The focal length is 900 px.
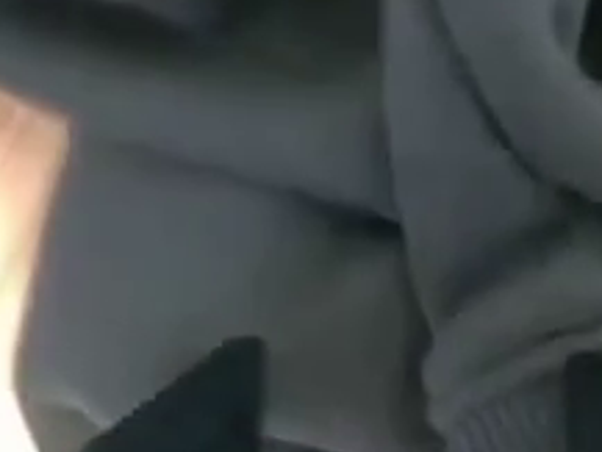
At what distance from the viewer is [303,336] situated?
0.443ft

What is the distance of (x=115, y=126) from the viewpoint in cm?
14.7

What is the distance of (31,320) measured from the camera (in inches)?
6.24

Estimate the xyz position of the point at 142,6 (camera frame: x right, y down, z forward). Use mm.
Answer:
(-24, -33, 139)

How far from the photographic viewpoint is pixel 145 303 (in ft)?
0.480

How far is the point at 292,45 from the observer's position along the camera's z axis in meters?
0.136

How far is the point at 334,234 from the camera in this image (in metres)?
0.136

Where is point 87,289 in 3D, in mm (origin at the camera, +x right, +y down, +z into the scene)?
(-36, 11, 152)

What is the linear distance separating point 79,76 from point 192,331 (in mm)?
45

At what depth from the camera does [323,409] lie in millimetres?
133

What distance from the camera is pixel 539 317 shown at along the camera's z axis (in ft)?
0.354

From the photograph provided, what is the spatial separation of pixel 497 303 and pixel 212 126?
53mm

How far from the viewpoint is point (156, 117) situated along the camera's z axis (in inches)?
5.59

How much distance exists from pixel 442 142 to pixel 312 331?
0.037m

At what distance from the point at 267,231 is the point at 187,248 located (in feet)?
0.046

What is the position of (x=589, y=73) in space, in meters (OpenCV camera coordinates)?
(0.039, -0.021, 0.120)

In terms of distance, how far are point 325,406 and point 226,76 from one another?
0.052 m
